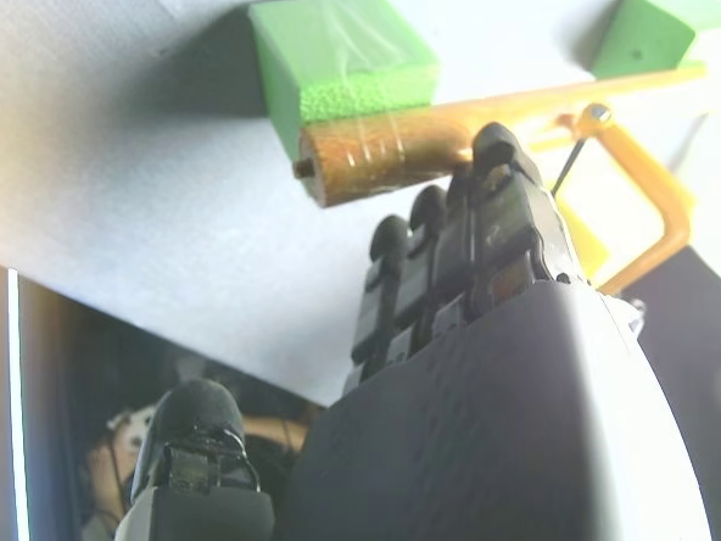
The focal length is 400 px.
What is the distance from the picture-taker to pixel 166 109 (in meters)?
0.203

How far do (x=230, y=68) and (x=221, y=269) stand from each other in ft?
0.476

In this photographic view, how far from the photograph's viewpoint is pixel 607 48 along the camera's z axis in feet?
0.905

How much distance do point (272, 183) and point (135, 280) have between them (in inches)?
4.48

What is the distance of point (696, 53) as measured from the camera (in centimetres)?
22.7

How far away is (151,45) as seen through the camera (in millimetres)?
181

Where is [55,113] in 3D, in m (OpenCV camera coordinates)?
(-0.132, -0.068, 0.187)

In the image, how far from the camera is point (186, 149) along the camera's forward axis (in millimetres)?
222

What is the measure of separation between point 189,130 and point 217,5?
0.061 meters

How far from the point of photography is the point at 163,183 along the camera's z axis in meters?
0.232

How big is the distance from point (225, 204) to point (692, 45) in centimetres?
29.4

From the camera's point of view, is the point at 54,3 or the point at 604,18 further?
the point at 604,18

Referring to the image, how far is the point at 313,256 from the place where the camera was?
333 mm

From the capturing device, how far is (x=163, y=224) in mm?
253

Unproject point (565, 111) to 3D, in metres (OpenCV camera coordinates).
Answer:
(0.087, -0.068, 0.167)

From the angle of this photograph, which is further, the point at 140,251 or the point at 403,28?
the point at 140,251

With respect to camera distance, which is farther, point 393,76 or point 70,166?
point 70,166

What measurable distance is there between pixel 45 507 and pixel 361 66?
1.684 feet

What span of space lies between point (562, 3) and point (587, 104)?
0.116 meters

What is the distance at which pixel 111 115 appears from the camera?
0.196 metres

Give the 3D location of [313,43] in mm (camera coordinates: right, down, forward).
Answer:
(-17, -82, 152)
